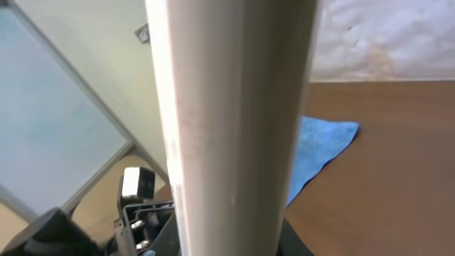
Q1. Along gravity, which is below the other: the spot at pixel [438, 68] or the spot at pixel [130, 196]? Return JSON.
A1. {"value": "spot at pixel [438, 68]"}

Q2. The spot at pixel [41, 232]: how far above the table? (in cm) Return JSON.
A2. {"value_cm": 28.1}

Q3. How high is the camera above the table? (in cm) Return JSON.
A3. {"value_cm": 34.5}

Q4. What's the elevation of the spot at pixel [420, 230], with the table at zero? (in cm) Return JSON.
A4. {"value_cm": 0.0}

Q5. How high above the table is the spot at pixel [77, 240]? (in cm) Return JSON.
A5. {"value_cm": 24.4}

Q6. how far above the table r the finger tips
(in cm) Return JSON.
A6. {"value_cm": 28.6}

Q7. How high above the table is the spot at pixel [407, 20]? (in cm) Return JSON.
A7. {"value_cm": 14.0}

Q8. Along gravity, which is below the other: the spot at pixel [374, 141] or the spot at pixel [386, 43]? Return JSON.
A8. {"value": "spot at pixel [374, 141]"}

